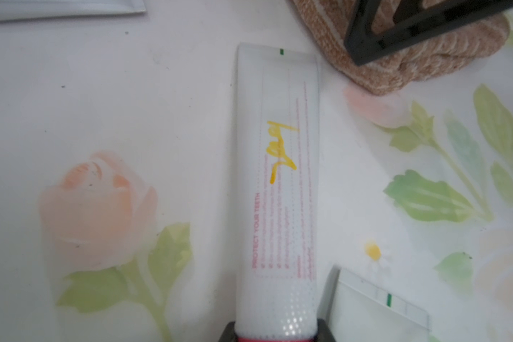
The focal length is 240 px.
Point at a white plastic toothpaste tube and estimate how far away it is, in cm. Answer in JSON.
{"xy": [276, 73], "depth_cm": 13.6}
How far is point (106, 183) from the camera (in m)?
0.106
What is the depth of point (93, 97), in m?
0.115
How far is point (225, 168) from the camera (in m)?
0.117
